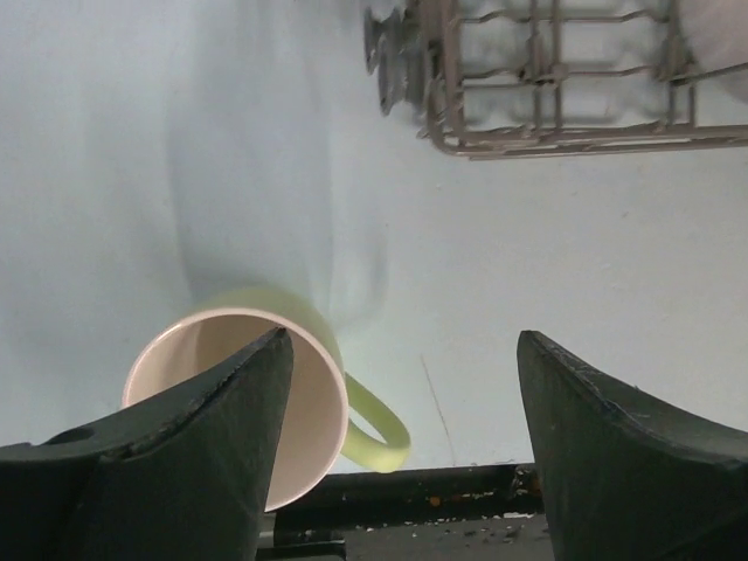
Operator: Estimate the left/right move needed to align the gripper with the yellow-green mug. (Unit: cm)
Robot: That's 3.0 centimetres left.
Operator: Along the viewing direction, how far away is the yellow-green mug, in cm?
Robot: Approximately 20.3 centimetres.
